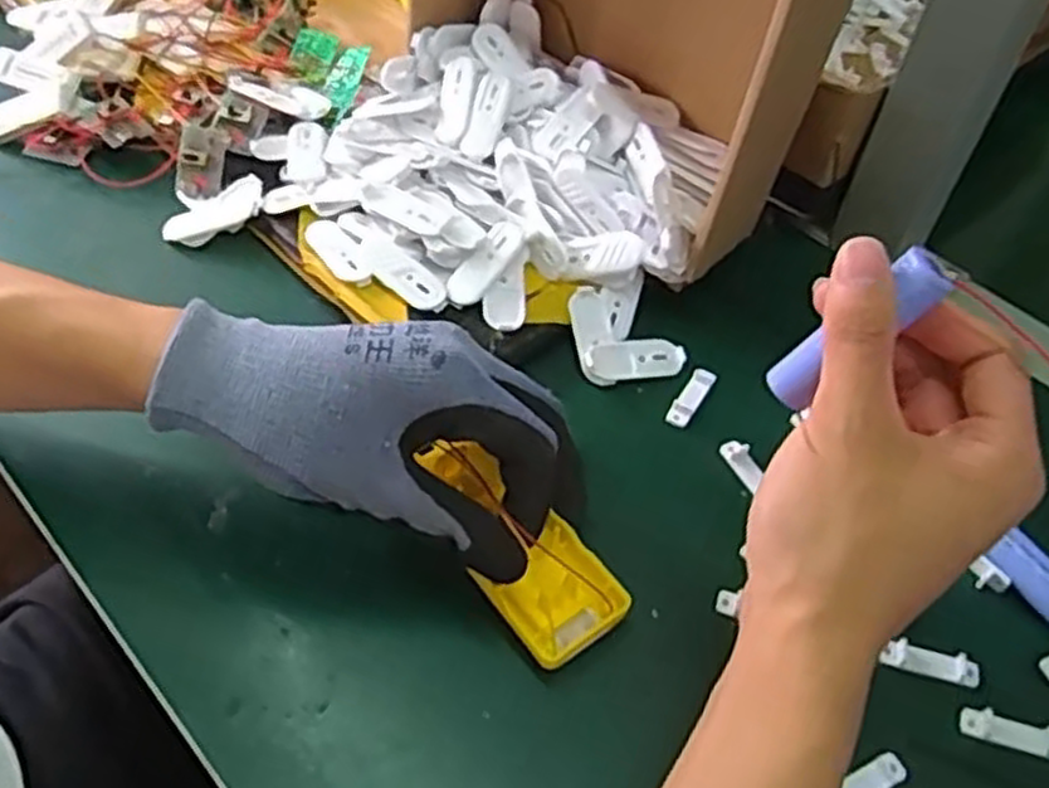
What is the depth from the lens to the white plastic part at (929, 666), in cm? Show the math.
Edges: (881, 652), (980, 677)
Actual size across the line of sight ≈ 3.8 cm
Size in pixels = √((980 − 881)² + (677 − 652)²) = 102 px
Focal length ≈ 910 px
Depth = focal length × actual size / size in pixels = 910 × 3.8 / 102 = 33.9 cm
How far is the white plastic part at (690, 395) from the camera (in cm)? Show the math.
Edges: (708, 370), (671, 426)
Actual size across the line of sight ≈ 3.1 cm
Size in pixels = √((708 − 671)² + (426 − 370)²) = 67 px
Depth = focal length × actual size / size in pixels = 910 × 3.1 / 67 = 42.1 cm
